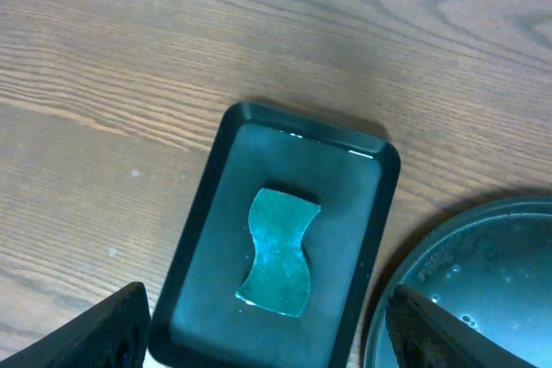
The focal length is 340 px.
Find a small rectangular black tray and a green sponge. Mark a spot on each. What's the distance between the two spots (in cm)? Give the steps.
Small rectangular black tray: at (369, 163), depth ≈ 37.0 cm
Green sponge: at (278, 249), depth ≈ 33.0 cm
Difference in the image plane ≈ 13.4 cm
Depth difference = 37.0 − 33.0 = 4.0 cm
Distance = √(difference in the image plane² + depth difference²) = √(13.4² + 4.0²) = 14.0 cm
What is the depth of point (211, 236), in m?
0.37
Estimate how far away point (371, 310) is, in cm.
34.2
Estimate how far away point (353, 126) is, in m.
0.38
